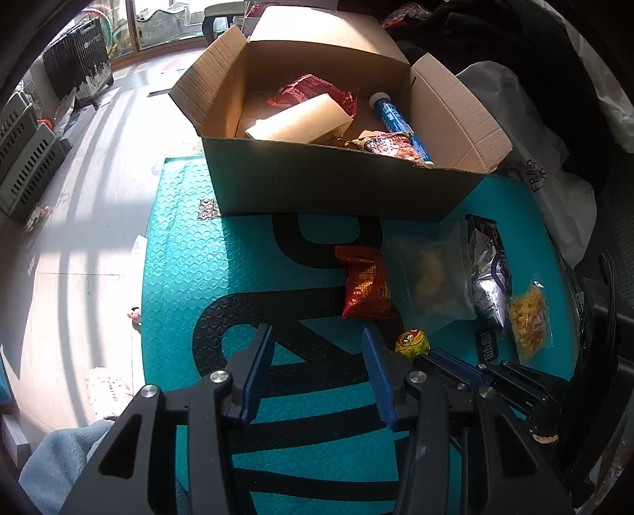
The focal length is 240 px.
how far is pixel (364, 73) from the blue tube at (396, 119) in real life
[cm] Answer: 10.0 cm
Length of the straight line joining the red wrapper at (313, 91) and pixel (293, 269) in cm? Answer: 22.1 cm
How far is pixel (239, 227) located from the cardboard box at (329, 186) in cm? Answer: 8.5 cm
